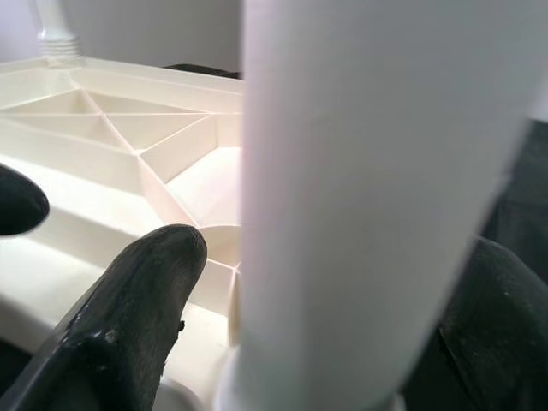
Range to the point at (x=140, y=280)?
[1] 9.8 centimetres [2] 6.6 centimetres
[2] 6.6 centimetres
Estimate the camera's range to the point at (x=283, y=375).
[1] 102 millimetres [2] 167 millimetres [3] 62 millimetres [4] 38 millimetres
[3] 62 millimetres
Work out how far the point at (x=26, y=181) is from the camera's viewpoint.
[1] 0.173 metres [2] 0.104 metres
[2] 0.104 metres
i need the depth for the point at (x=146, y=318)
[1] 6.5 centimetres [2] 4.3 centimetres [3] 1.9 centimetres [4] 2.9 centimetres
[1] 6.5 centimetres
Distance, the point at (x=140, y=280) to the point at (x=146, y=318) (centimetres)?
0.7 centimetres
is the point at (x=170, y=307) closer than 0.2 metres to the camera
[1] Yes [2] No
[1] Yes
